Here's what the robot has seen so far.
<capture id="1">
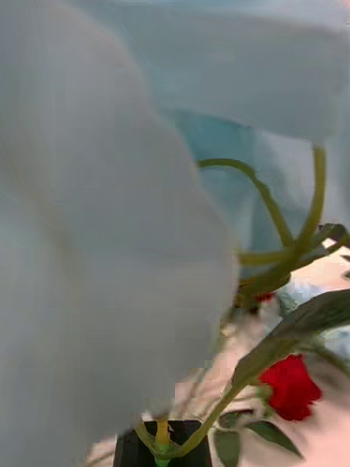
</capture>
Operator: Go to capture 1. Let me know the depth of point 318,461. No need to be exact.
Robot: Somewhere near 407 mm.
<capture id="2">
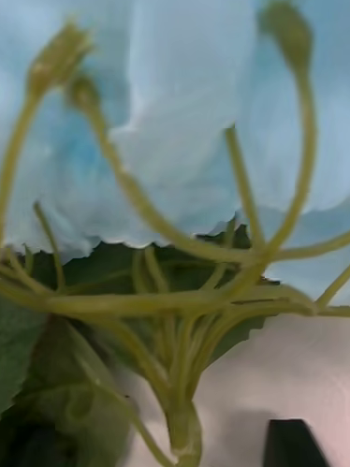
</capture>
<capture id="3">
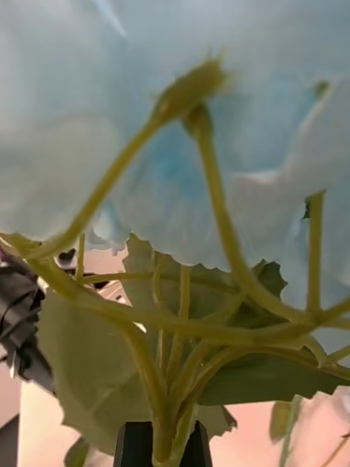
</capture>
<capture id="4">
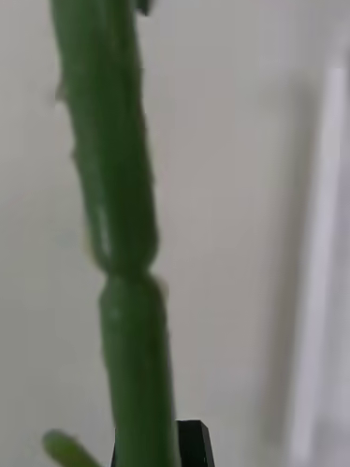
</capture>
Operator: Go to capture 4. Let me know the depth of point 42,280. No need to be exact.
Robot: It's 365 mm away.
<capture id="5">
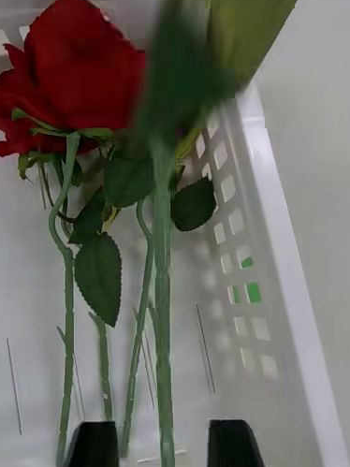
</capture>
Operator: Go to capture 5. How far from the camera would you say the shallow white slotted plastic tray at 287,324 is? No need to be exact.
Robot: Estimated at 215 mm.
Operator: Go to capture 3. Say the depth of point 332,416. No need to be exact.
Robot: About 385 mm from the camera.
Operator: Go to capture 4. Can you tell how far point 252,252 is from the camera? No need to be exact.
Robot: Somewhere near 303 mm.
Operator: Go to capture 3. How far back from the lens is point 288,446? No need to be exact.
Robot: Its depth is about 382 mm.
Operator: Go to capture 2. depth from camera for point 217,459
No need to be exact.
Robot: Roughly 105 mm.
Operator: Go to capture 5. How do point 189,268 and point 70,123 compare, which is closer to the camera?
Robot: point 70,123
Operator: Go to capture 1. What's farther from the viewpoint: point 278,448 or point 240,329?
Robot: Looks like point 240,329.
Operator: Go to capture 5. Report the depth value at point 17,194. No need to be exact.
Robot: Somewhere near 312 mm.
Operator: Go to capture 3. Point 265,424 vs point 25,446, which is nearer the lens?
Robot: I'd say point 265,424.
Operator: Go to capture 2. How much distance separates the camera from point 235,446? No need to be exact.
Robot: Depth: 105 mm.
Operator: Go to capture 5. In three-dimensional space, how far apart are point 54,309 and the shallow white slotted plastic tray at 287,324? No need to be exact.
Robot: 185 mm or so.
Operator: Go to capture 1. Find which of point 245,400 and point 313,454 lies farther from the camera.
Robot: Point 245,400 is deeper.
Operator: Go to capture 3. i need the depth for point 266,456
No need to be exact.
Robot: Maybe 385 mm.
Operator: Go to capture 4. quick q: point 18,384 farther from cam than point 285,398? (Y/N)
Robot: Y
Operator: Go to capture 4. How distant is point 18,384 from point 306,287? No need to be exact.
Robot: About 298 mm.
